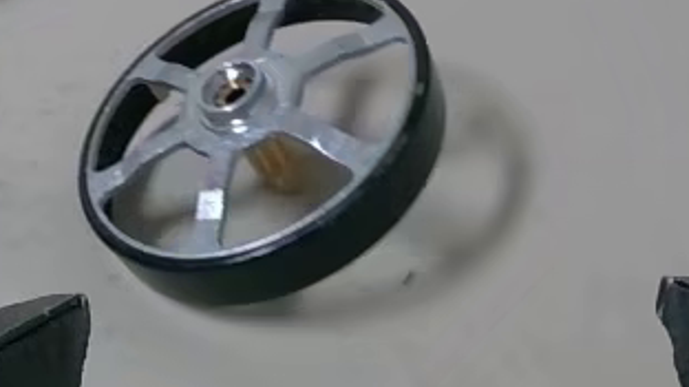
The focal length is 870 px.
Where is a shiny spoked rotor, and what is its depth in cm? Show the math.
Pixel: (237, 87)
Edges: (115, 250), (420, 32)
Apparent span = sqrt((420 - 115)^2 + (250 - 32)^2) = 375 px
Physical span: about 8.0 cm
Depth = focal length * physical span / apparent span = 870 * 8.0 / 375 = 18.6 cm
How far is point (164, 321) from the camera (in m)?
0.183
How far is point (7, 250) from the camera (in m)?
0.202
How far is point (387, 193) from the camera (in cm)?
16.9
